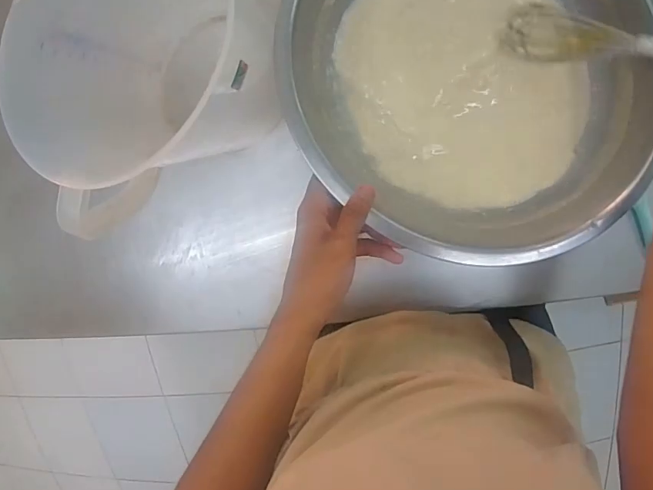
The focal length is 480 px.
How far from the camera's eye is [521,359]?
41.6 cm

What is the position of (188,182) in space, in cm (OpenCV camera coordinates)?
(-16.7, -7.6, 55.2)

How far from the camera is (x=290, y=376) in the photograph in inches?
14.78

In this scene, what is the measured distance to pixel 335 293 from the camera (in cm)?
37.6

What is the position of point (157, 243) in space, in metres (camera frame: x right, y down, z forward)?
(-0.213, -0.003, 0.571)

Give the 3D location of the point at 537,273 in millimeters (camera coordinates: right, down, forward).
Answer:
(299, 40, 627)

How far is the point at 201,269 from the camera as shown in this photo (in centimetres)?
56.8

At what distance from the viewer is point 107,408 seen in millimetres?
1560

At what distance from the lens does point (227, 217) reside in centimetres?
55.2

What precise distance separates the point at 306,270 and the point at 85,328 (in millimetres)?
435

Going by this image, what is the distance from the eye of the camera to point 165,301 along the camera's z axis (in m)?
0.583

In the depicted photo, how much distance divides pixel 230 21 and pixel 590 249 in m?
0.598

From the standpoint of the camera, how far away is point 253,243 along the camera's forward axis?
1.826 ft

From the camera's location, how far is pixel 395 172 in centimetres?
50.0

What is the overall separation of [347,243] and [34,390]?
180.5 cm
